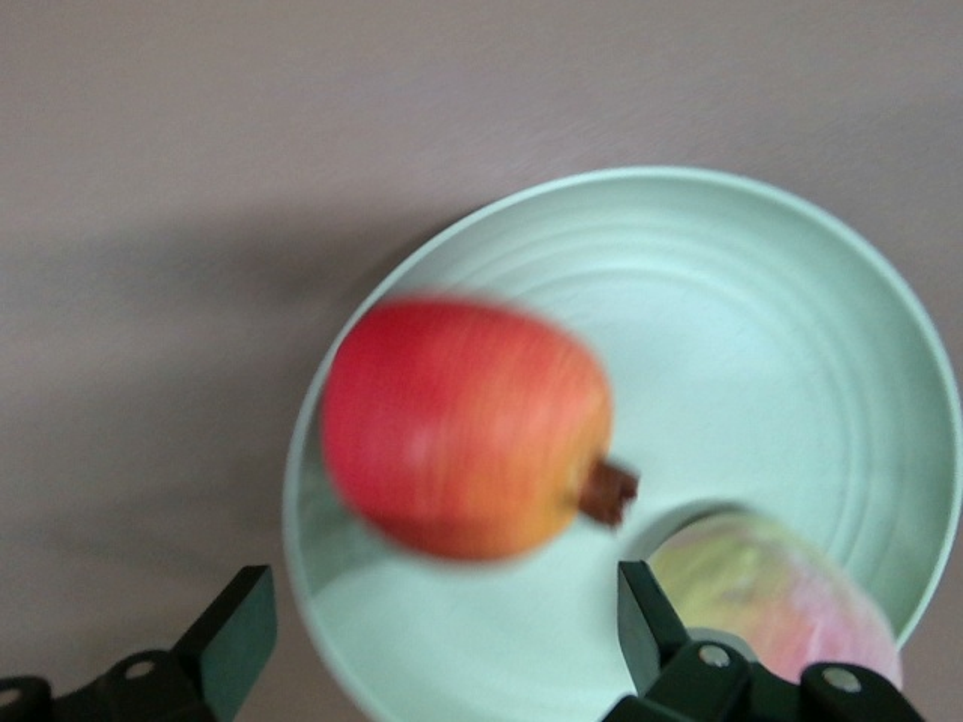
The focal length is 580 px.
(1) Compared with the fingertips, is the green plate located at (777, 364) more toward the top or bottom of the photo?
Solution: The green plate located at (777, 364) is closer to the top edge than the fingertips.
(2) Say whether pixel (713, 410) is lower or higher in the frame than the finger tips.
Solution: Pixel (713, 410) is higher in the frame.
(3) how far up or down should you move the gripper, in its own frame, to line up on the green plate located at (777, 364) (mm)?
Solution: You'd move 54 millimetres up.
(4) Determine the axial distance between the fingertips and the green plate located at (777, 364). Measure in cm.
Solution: Roughly 4.6 centimetres ahead of the tips.
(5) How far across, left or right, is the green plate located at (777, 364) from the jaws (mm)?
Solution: 114 millimetres to the right, more or less.
